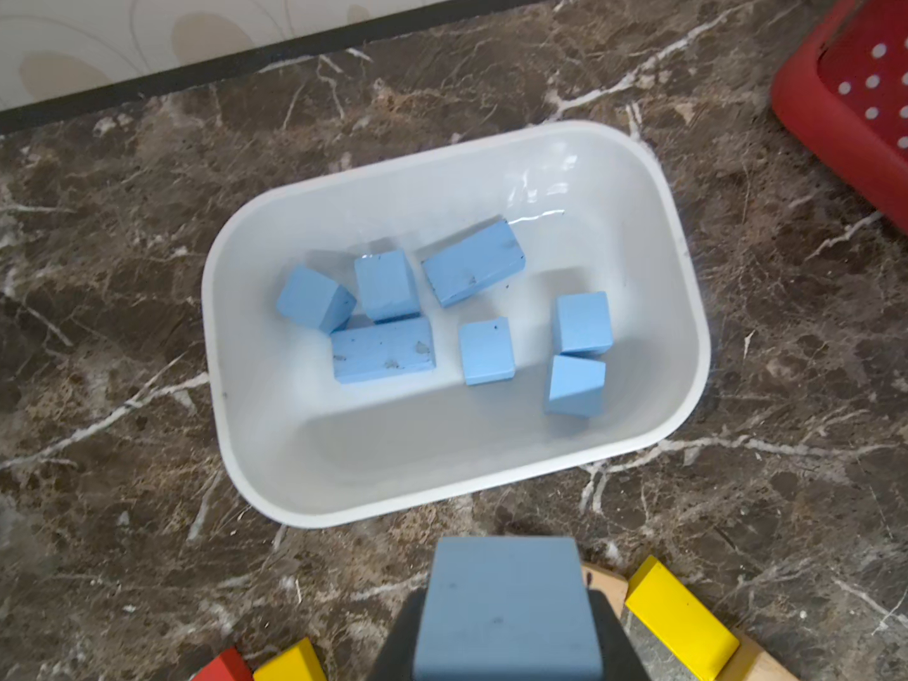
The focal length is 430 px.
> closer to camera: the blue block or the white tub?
blue block
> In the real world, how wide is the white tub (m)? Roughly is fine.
0.16
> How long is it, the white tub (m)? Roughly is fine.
0.24
